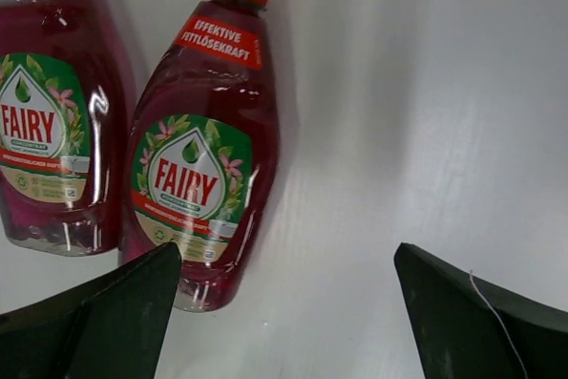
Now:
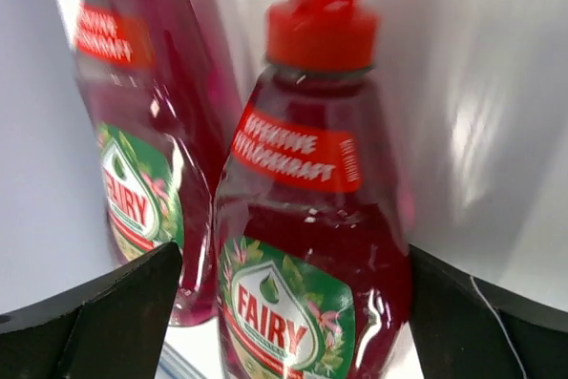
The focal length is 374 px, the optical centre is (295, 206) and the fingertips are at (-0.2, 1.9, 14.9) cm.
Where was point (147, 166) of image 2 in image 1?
[55, 81]
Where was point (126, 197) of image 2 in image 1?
[30, 120]
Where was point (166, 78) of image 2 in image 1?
[77, 3]
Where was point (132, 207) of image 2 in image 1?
[36, 128]
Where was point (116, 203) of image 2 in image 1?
[16, 134]
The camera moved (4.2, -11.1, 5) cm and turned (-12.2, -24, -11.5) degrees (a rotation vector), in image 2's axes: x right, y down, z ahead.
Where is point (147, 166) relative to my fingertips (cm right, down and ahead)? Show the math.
In image 1: (55, 81)
Lens distortion: small
With the camera's turn undone = (55, 81) rotated by (12.2, 24, 11.5) degrees = (259, -19)
Disparity in y = -19 - 166 = -185 px
Pixels from centre = -19 - 206 = -225 px
Depth = (focal length * move down - pixels from centre * move ahead) / disparity = (374 * (-11.1) - (-225) * 5) / (-185) = (-4151.4 - (-1125)) / (-185) = -3026.4 / (-185) = 16.4 cm
Right of the camera = (x - centre x) * depth / focal length = (147 - 295) * 16.4 / 374 = -6.5 cm
Down from the camera = (y - centre y) * depth / focal length = (166 - 206) * 16.4 / 374 = -1.8 cm
Offset = (right, down, depth) - fingertips = (-6.5, -1.8, 16.4) - (-0.2, 1.9, 14.9) = (-6.3, -3.7, 1.5) cm
Between the fingers? no
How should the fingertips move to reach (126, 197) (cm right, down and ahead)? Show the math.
In image 1: (30, 120)
Lens distortion: small
With the camera's turn undone = (30, 120) rotated by (12.2, 24, 11.5) degrees = (235, 20)
Disparity in y = 20 - 197 = -177 px
Pixels from centre = 20 - 206 = -186 px
Depth = (focal length * move down - pixels from centre * move ahead) / disparity = (374 * (-11.1) - (-186) * 5) / (-177) = (-4151.4 - (-930)) / (-177) = -3221.4 / (-177) = 18.2 cm
Right of the camera = (x - centre x) * depth / focal length = (126 - 295) * 18.2 / 374 = -8.2 cm
Down from the camera = (y - centre y) * depth / focal length = (197 - 206) * 18.2 / 374 = -0.4 cm
Offset = (right, down, depth) - fingertips = (-8.2, -0.4, 18.2) - (-0.2, 1.9, 14.9) = (-8.0, -2.3, 3.3) cm
Between the fingers? no
